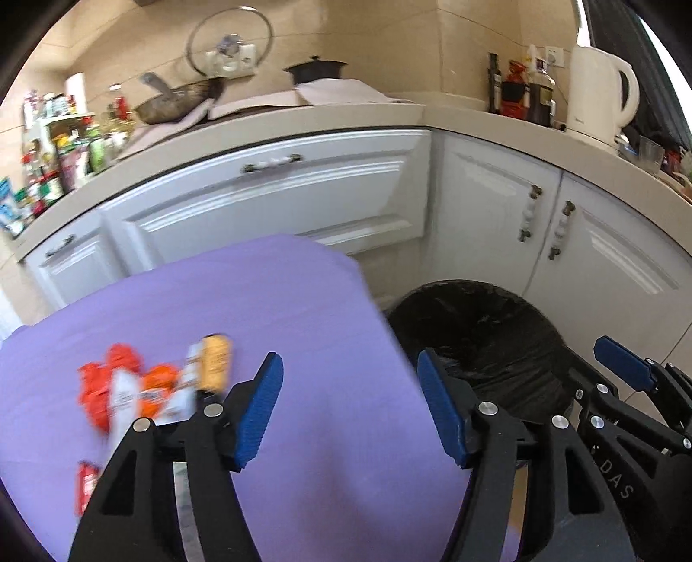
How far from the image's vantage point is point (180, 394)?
136mm

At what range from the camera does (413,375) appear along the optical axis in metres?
0.18

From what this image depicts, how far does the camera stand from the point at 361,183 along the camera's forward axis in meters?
0.57

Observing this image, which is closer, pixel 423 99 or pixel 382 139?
pixel 382 139

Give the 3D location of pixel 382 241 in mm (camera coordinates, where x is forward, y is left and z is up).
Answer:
(693, -86, 131)

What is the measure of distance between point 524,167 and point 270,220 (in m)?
0.53

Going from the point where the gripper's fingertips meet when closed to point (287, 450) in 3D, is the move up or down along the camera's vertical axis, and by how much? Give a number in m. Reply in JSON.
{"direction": "down", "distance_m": 0.065}

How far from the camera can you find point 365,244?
679 millimetres

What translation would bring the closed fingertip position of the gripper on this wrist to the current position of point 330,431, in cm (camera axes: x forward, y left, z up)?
(2.0, 1.2, -5.5)

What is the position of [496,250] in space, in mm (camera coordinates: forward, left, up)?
(528, -332, 91)

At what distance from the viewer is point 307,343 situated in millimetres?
209

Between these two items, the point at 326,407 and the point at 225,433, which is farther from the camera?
the point at 326,407

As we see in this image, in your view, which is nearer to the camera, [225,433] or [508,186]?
[225,433]

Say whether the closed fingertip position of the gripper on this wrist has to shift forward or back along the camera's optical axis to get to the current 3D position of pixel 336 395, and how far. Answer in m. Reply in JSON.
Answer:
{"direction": "forward", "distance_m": 0.041}

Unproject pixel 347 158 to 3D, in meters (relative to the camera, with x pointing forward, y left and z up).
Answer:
(0.518, 0.005, 0.283)

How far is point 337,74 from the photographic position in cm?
61.8

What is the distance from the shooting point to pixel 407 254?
809mm

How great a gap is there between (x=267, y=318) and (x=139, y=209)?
1.383 ft

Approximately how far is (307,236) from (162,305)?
395mm

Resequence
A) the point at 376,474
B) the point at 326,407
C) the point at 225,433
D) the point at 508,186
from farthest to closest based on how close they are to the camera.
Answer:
1. the point at 508,186
2. the point at 326,407
3. the point at 376,474
4. the point at 225,433

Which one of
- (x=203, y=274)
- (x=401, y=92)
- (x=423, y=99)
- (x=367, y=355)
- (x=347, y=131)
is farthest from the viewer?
(x=401, y=92)

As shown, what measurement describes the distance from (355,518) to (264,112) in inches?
24.62

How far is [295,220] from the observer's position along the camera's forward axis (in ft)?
1.83

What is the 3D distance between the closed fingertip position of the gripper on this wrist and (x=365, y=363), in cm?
6.4

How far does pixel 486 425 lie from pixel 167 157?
595 mm

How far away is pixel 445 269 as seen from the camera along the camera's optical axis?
2.423ft

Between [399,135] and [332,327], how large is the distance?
50.4 centimetres
